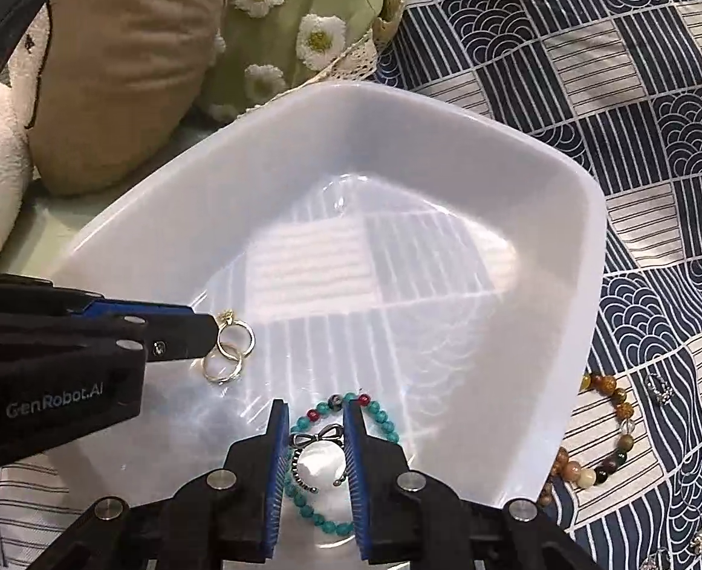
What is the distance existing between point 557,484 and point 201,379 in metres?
0.186

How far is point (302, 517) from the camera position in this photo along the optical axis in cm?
13.4

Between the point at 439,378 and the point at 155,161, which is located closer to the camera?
the point at 439,378

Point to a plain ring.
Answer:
(222, 366)

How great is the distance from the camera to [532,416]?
100 mm

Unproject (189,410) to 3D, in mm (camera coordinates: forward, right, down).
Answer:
(161, -78, 61)

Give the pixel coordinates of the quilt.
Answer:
[678, 153]

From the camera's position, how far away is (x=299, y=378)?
175 mm

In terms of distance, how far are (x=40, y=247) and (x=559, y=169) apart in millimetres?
395

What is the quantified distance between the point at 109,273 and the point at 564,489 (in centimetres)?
24.5

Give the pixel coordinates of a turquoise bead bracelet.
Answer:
(377, 416)

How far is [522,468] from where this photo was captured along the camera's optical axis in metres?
0.088

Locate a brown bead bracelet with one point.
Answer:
(599,438)

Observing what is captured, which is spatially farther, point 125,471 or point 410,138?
point 410,138

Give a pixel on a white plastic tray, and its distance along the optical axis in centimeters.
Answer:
(574, 250), 15.3 centimeters

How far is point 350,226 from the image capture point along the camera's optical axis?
0.242m

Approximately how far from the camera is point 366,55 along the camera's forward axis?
265mm

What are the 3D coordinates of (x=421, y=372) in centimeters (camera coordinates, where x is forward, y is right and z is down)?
(18.0, 3.6, 4.3)

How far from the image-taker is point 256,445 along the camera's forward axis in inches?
3.47

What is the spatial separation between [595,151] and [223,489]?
34.3 cm

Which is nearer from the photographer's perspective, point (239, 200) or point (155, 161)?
point (239, 200)

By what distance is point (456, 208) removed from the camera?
0.829 feet

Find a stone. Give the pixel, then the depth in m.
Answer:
[234,333], 0.189 m
